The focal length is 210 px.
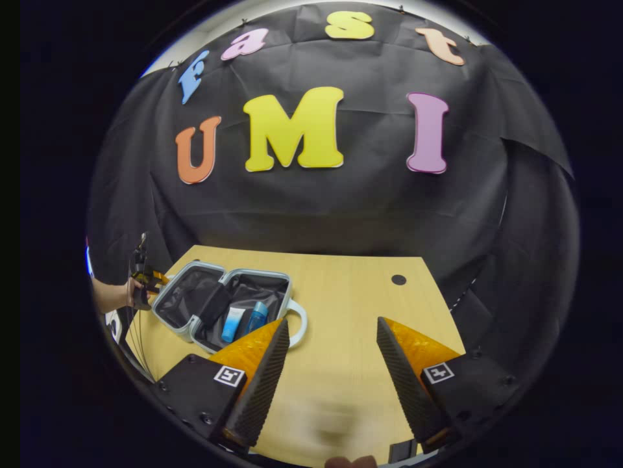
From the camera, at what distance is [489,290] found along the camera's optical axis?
2.436 ft

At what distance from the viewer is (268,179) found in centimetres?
73.5

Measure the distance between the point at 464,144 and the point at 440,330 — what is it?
2.313 feet

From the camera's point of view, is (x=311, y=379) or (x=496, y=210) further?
(x=496, y=210)

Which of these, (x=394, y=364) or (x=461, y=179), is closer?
(x=394, y=364)

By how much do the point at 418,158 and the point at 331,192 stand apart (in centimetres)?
32.7

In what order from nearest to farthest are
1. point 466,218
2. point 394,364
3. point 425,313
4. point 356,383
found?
1. point 394,364
2. point 356,383
3. point 425,313
4. point 466,218

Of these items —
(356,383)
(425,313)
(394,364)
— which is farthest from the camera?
(425,313)

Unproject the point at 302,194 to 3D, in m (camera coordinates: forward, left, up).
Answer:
(0.744, 0.034, 0.159)

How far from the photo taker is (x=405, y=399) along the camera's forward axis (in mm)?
63

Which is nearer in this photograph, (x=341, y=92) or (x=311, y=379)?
(x=311, y=379)

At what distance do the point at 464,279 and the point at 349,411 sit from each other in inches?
35.28

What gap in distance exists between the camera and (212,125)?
0.654 m

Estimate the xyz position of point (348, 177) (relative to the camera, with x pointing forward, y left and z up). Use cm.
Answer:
(68.9, -12.2, 21.7)

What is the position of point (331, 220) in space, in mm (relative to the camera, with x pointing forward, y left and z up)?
(773, -72, 59)

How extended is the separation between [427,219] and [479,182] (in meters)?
0.286

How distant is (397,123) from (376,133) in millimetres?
85

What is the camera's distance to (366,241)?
2.607ft

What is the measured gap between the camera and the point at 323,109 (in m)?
0.596

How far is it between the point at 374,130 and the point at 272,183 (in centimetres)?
40.3

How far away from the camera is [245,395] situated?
0.057 m

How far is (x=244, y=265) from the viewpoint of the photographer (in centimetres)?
76.1

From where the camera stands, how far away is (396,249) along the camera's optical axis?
0.794 meters
